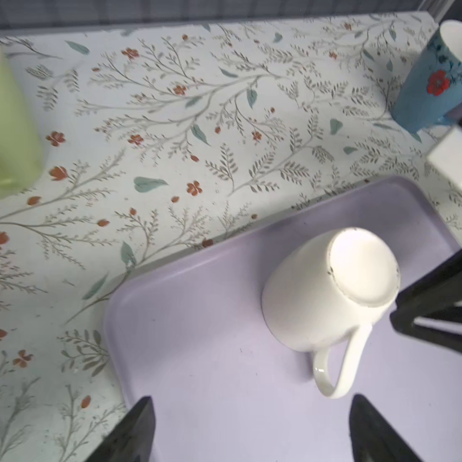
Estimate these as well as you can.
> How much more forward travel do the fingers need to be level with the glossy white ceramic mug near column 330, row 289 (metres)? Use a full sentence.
For the fingertips to be even with the glossy white ceramic mug near column 330, row 289, the arm must advance 0.086 m.
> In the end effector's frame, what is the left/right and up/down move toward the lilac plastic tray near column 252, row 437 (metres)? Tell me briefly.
Go 0.002 m to the right and 0.134 m down.
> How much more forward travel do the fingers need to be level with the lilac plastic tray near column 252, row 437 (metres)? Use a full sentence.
For the fingertips to be even with the lilac plastic tray, the arm must advance 0.075 m.
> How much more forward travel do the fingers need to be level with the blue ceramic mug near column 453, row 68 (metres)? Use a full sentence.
For the fingertips to be even with the blue ceramic mug near column 453, row 68, the arm must advance 0.318 m.
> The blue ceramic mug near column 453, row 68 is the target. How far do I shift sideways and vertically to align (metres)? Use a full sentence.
The lateral and vertical move bringing the gripper in line with the blue ceramic mug near column 453, row 68 is 0.240 m to the right and 0.119 m up.
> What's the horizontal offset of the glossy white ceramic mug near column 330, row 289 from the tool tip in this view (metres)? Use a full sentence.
Measured left/right from the fingertips, the glossy white ceramic mug near column 330, row 289 sits 0.052 m to the right.
